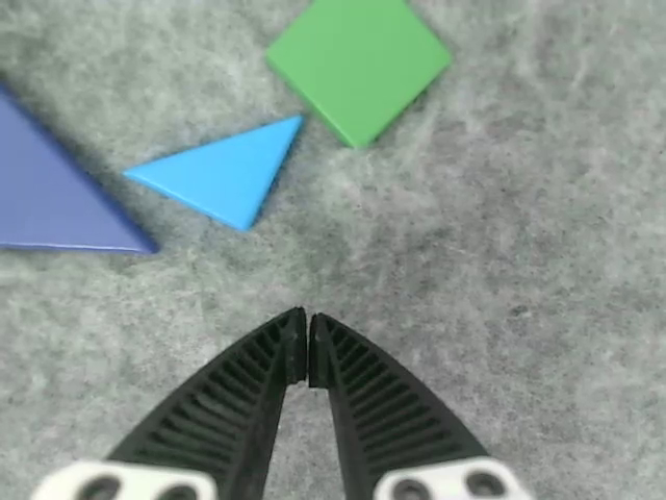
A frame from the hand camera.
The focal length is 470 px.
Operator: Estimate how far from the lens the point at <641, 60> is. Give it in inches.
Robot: 5.2 inches
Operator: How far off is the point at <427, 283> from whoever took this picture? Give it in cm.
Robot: 13.5 centimeters
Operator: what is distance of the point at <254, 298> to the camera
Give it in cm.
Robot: 13.2 centimeters
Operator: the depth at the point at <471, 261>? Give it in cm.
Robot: 13.5 centimeters
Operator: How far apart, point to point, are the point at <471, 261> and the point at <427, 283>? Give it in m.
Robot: 0.014 meters
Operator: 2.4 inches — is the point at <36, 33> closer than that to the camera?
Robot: no
